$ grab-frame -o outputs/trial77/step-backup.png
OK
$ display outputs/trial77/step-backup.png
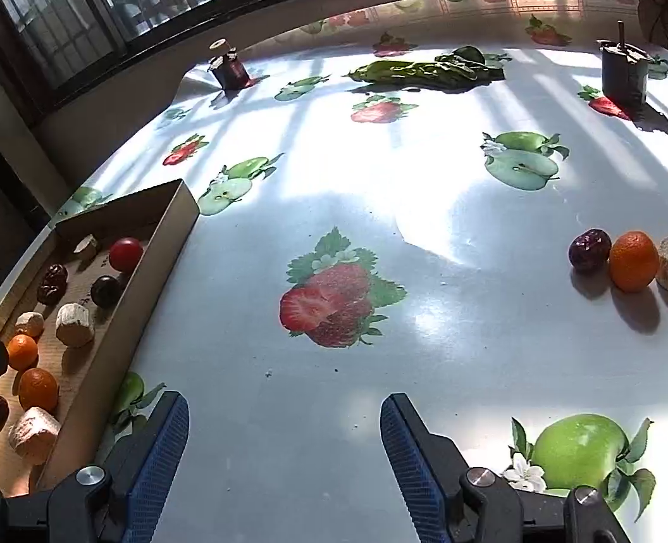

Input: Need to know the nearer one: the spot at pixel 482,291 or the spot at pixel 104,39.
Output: The spot at pixel 482,291
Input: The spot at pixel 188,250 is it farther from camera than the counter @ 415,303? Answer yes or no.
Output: Yes
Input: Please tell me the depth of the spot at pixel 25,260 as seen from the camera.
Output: Roughly 357 millimetres
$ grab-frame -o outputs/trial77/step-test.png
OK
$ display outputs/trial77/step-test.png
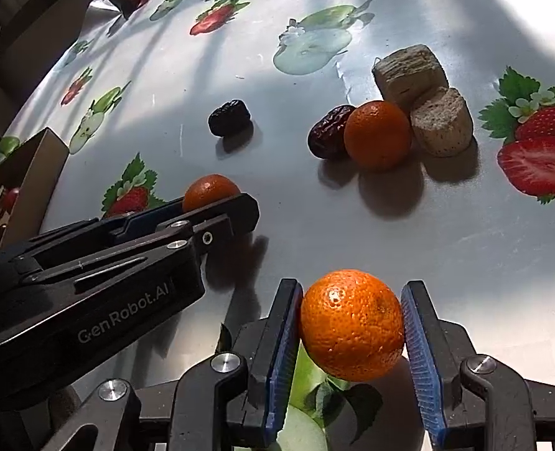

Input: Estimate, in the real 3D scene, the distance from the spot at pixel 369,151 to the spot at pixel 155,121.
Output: Roughly 202 millimetres
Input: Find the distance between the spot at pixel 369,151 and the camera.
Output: Roughly 158 millimetres
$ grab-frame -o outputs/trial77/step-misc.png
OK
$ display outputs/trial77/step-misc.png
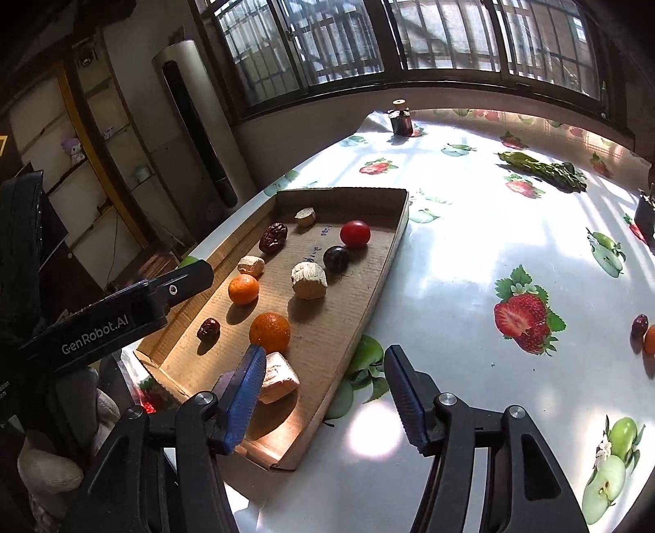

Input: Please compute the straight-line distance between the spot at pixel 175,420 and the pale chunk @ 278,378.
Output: Roughly 95 millimetres
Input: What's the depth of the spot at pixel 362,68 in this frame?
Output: Roughly 1049 millimetres
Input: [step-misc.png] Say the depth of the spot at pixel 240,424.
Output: Roughly 75 millimetres
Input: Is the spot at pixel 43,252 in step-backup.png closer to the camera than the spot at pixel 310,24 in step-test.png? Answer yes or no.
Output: No
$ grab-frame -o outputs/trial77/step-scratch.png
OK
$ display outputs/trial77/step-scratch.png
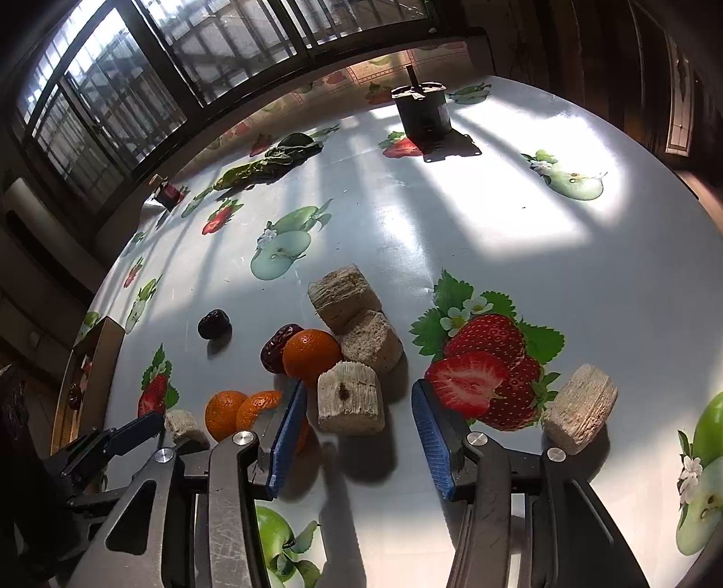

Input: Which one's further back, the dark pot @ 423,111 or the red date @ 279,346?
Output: The dark pot
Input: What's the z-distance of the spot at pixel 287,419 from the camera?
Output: Roughly 89 millimetres
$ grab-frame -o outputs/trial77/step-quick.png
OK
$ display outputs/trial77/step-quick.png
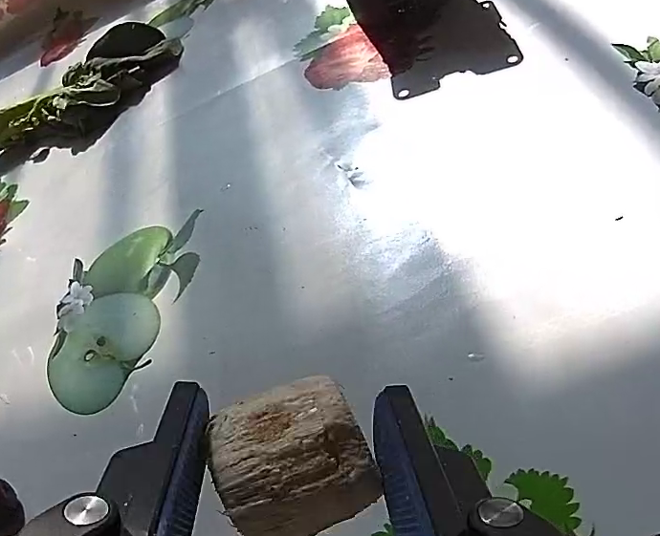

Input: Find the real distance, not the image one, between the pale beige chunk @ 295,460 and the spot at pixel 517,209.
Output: Roughly 118 millimetres
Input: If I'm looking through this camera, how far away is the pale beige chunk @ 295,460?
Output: Roughly 99 millimetres
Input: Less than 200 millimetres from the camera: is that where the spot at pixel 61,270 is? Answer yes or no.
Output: No
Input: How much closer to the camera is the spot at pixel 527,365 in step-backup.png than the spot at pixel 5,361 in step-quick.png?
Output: 80 millimetres
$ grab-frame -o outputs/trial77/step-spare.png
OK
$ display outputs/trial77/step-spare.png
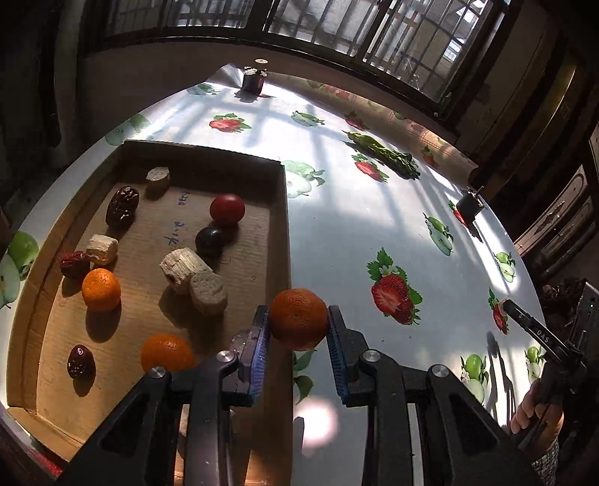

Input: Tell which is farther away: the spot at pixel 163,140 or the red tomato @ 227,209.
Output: The spot at pixel 163,140
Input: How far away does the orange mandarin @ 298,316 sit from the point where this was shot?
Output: Roughly 105 millimetres
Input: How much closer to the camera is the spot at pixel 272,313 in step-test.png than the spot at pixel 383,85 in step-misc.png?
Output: 864 millimetres
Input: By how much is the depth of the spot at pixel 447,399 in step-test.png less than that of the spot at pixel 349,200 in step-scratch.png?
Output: 164 millimetres
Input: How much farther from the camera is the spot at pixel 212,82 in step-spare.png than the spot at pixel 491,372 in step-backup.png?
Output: 266 millimetres
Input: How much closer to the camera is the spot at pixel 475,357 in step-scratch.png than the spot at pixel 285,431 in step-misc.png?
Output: 32 millimetres
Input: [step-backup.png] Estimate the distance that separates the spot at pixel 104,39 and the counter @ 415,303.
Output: Roughly 1891 millimetres
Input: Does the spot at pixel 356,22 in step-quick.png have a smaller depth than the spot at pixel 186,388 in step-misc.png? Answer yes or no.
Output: No
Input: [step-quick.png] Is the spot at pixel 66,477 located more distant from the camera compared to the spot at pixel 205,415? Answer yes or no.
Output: Yes
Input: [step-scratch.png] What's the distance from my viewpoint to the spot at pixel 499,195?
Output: Roughly 175 millimetres
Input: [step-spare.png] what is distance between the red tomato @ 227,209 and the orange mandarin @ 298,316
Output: Roughly 124 millimetres
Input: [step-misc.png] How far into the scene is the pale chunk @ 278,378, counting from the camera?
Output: Roughly 153 millimetres
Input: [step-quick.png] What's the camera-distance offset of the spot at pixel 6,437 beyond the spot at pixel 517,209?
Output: Roughly 34 millimetres
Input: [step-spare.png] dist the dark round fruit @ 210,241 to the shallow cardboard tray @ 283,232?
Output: Roughly 59 millimetres
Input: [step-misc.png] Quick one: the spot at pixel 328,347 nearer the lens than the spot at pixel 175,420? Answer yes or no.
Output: No
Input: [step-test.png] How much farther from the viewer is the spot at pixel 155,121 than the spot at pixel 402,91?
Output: Roughly 136 millimetres
